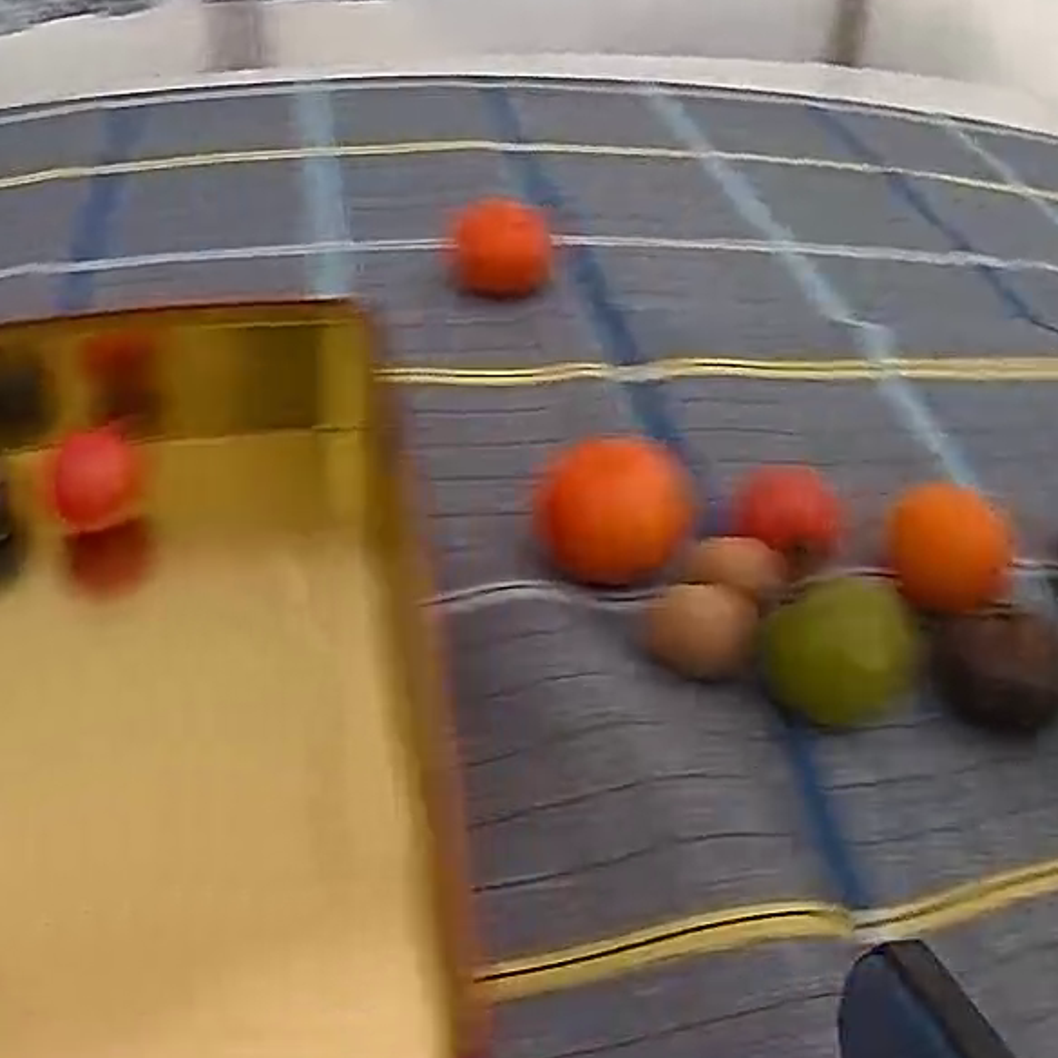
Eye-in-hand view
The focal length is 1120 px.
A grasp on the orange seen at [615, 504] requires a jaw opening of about 4 cm.
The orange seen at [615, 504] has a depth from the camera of 29 cm.
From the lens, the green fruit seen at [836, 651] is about 25 cm away.
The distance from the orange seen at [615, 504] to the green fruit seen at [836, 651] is 7 cm.
